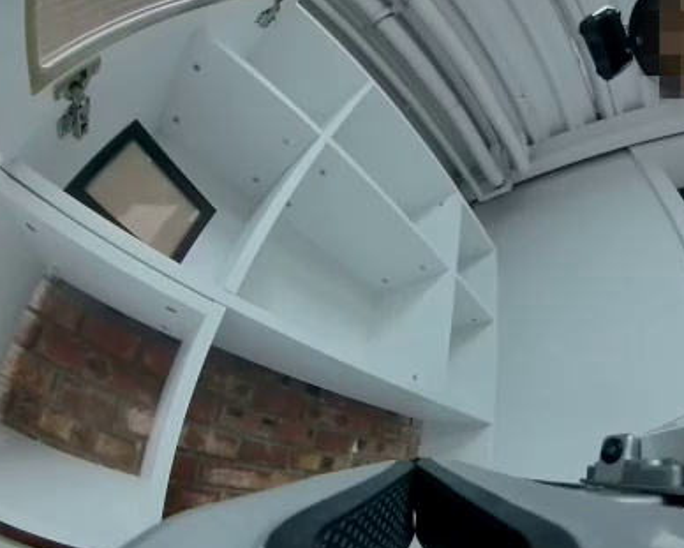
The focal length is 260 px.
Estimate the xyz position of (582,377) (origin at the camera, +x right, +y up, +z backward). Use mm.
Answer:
(806, -330, -613)

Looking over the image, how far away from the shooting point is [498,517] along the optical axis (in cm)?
4.2

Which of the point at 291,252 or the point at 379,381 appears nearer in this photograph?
the point at 379,381

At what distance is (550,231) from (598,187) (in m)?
0.368

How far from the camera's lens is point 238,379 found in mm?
534

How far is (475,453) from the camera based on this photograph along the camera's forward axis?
55.8 cm

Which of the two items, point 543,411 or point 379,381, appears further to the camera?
point 543,411

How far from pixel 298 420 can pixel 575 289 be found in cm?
109.6

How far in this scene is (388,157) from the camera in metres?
0.754

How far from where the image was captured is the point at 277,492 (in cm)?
7.0

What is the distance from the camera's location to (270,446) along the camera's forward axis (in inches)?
20.42

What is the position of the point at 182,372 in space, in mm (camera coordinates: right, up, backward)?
(-156, -85, -239)

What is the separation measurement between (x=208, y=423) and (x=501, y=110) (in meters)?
1.469

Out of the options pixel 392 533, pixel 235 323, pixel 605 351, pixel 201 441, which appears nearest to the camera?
pixel 392 533

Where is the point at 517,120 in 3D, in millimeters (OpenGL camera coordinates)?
(927, 945, -1261)

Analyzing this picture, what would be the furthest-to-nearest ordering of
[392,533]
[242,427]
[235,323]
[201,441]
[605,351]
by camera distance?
[605,351], [242,427], [201,441], [235,323], [392,533]

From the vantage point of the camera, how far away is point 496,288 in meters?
0.804

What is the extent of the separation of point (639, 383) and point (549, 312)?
44.3 centimetres

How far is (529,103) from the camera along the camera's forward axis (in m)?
1.157

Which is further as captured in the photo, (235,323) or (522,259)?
(522,259)

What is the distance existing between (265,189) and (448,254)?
0.451 m

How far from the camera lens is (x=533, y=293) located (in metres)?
0.946

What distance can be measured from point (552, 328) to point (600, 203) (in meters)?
0.704
